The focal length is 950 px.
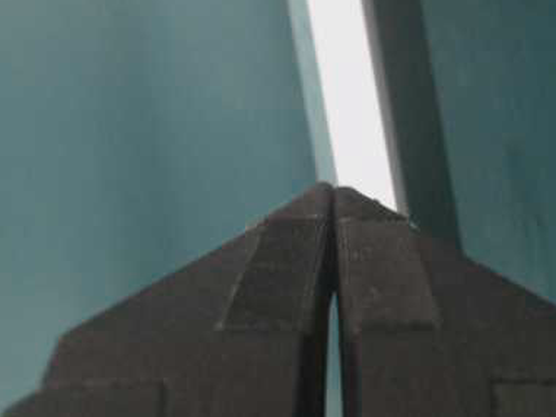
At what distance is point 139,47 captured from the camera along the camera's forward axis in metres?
0.324

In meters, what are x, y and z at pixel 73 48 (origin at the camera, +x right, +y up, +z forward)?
(-0.070, 0.055, 0.326)

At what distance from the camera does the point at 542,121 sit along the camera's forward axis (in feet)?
0.982

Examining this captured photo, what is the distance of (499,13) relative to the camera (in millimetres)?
300

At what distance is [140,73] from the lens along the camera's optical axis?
0.324 metres

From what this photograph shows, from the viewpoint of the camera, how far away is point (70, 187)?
329 mm

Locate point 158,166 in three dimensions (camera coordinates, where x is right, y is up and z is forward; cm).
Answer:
(-4.1, 1.4, 32.5)

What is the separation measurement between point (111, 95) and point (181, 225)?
0.050 meters

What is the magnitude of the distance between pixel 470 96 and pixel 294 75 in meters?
0.059

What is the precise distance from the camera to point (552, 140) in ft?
0.980

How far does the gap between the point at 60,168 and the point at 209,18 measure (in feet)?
0.238

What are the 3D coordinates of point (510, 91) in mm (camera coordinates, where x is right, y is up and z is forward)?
(75, 38, 301)

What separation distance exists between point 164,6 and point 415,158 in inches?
3.90

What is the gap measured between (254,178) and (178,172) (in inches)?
1.03

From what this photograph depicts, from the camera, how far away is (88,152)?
12.90 inches

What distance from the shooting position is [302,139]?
1.034 ft

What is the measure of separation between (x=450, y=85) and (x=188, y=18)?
0.091 m

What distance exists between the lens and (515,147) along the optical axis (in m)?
0.301
